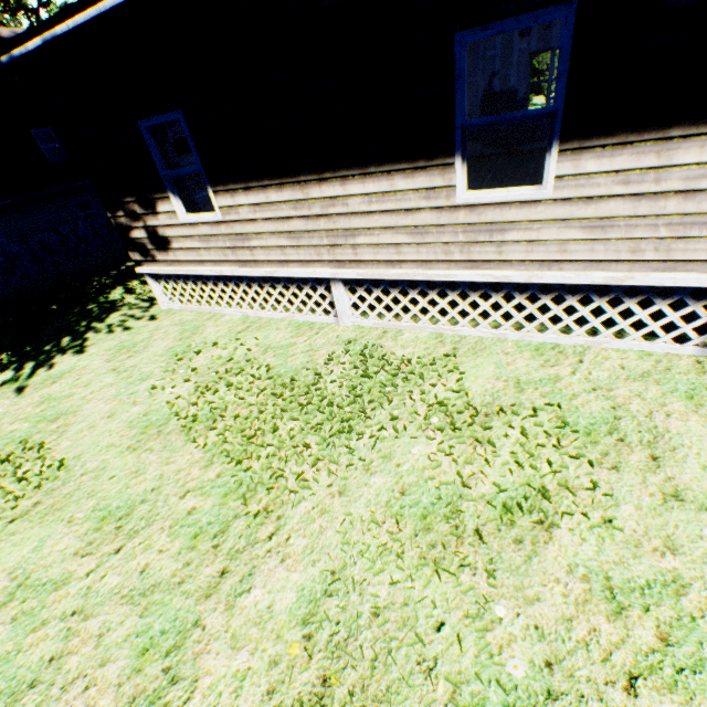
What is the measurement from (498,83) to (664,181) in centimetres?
1043

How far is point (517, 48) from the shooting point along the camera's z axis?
34.6ft

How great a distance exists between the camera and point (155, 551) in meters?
3.43

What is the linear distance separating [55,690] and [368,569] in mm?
2485

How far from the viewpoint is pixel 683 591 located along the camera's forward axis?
97.9 inches

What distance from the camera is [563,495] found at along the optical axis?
3184mm

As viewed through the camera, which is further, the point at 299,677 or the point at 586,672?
the point at 299,677

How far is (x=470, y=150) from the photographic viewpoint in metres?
12.5

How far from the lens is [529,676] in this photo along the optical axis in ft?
7.45

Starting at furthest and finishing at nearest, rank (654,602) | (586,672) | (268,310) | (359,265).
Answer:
(268,310) → (359,265) → (654,602) → (586,672)

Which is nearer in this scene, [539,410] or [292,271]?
[539,410]

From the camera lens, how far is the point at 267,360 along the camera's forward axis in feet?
19.2

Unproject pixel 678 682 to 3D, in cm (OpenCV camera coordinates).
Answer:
(197, 199, 214)

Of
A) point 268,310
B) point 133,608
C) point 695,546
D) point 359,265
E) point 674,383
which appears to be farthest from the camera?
point 268,310

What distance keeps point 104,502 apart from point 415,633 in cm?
363

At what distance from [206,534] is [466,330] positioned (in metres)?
4.31

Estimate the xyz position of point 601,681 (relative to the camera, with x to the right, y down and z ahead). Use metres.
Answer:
(1.54, 2.04, 2.20)

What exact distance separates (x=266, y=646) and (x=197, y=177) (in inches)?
1027

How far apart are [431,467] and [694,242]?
11.7 feet

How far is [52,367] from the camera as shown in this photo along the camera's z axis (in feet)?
23.1

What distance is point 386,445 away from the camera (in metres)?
3.99

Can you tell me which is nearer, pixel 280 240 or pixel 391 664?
pixel 391 664

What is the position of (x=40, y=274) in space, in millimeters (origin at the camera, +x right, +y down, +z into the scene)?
(-11946, -3013, 13484)
